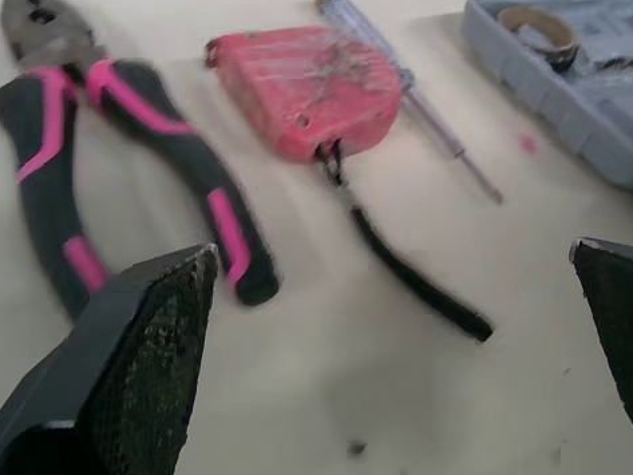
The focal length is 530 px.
Compute the depth of pixel (324, 360) in camera coordinates. A rough figure will do. Tell me briefly. Somewhere near 14 cm.
What's farther from the viewpoint: pixel (28, 194) or pixel (573, 98)? Tell me briefly. Pixel (573, 98), by depth.
Depth estimate for pixel (450, 460), please. A rough figure will do. Answer in a sentence. I'd say 13 cm.
How far away from the viewer does pixel (70, 276) sit? A rough figure will do. Tell me briefly. Estimated at 13 cm.
